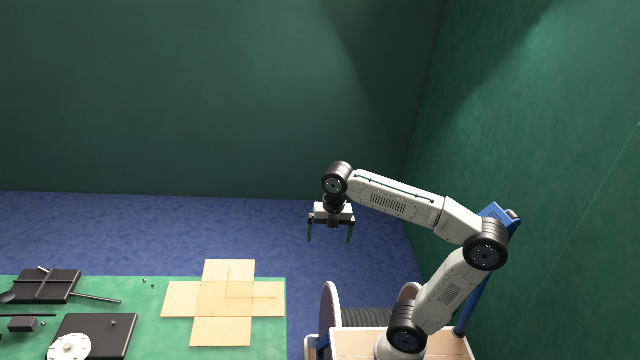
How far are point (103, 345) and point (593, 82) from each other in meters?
1.945

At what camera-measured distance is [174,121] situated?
3052mm

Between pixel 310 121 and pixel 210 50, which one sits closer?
pixel 210 50

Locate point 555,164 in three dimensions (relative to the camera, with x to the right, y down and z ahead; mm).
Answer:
(916, -60, 1642)

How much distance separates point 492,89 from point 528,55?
11.90 inches

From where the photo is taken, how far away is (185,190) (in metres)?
3.405

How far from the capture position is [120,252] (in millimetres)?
2870

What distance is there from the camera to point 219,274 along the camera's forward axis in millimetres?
1831

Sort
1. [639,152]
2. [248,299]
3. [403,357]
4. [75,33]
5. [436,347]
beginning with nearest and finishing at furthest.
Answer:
1. [639,152]
2. [403,357]
3. [436,347]
4. [248,299]
5. [75,33]

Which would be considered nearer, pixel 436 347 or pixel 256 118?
pixel 436 347

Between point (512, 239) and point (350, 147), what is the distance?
5.302 feet

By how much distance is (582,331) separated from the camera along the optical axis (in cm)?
128.7

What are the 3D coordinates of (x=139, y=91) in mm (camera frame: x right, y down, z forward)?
(-1240, -608, 2902)

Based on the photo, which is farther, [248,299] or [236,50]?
[236,50]

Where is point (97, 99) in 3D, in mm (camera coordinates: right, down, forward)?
(-1533, -555, 2910)

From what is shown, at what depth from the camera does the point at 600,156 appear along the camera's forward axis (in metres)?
1.422

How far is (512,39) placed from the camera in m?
1.967

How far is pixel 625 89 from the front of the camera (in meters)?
1.332

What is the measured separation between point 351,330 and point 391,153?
2004 mm

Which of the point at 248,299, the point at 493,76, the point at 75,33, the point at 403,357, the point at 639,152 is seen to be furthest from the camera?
the point at 75,33

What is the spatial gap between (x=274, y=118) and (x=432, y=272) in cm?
154.6

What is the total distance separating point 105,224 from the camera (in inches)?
121.11

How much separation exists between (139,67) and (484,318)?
2581 mm
